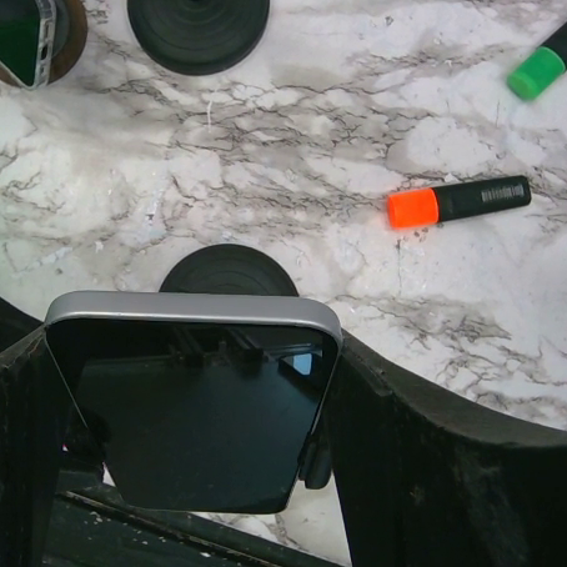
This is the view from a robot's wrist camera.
the orange highlighter longest visible dimension ... 10.8 cm
the orange highlighter width, estimated ... 2.5 cm
